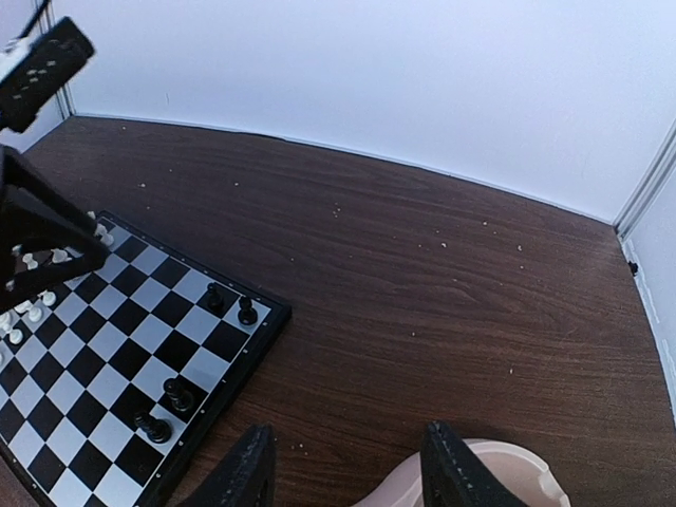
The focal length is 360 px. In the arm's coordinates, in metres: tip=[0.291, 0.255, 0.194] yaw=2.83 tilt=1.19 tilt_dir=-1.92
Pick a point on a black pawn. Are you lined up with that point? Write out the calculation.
Black pawn: pixel (158, 430)
Where the gripper would land if lowered straight down: (328, 498)
Offset right in the image ≈ -0.126 m
Offset up in the image ≈ 0.033 m
Image right, in the arm's axes = (cos(yaw), sin(yaw)) = (cos(2.83), sin(2.83)) = (-0.952, 0.307)
Image up, in the arm's axes = (-sin(yaw), cos(yaw)) = (-0.307, -0.952)
Move = offset right · image right + offset up · image up = -0.126 · (-0.952, 0.307) + 0.033 · (-0.307, -0.952) = (0.110, -0.070) m
New position = tip + move = (0.291, 0.255) + (0.110, -0.070) = (0.401, 0.185) m
Length of the move = √(0.110² + (-0.070)²) = 0.130 m
Lined up (within 0.02 m)? 0.130 ≥ 0.02, so no
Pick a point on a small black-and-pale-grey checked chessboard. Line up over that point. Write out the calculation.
Small black-and-pale-grey checked chessboard: pixel (130, 326)
Where the gripper would land if lowered straight down: (328, 498)
Offset right in the image ≈ -0.184 m
Offset up in the image ≈ 0.125 m
Image right, in the arm's axes = (cos(yaw), sin(yaw)) = (cos(2.83), sin(2.83)) = (-0.952, 0.307)
Image up, in the arm's axes = (-sin(yaw), cos(yaw)) = (-0.307, -0.952)
Move = offset right · image right + offset up · image up = -0.184 · (-0.952, 0.307) + 0.125 · (-0.307, -0.952) = (0.137, -0.175) m
New position = tip + move = (0.291, 0.255) + (0.137, -0.175) = (0.428, 0.080) m
Length of the move = √(0.137² + (-0.175)²) = 0.222 m
Lined up to begin with (within 0.02 m)? 0.222 ≥ 0.02, so no
